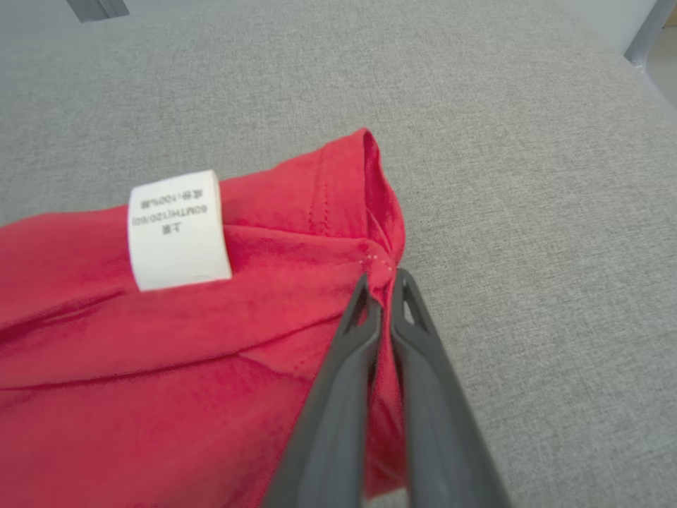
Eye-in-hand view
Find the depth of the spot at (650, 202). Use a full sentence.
In camera coordinates, the spot at (650, 202) has a depth of 17.4 cm.
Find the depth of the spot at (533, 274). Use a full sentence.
In camera coordinates, the spot at (533, 274) has a depth of 15.5 cm.
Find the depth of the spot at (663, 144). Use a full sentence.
In camera coordinates, the spot at (663, 144) has a depth of 19.5 cm.
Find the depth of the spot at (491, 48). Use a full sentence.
In camera coordinates, the spot at (491, 48) has a depth of 24.1 cm.
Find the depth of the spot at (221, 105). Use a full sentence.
In camera coordinates, the spot at (221, 105) has a depth of 21.1 cm.
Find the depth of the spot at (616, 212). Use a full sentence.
In camera coordinates, the spot at (616, 212) has a depth of 17.0 cm.
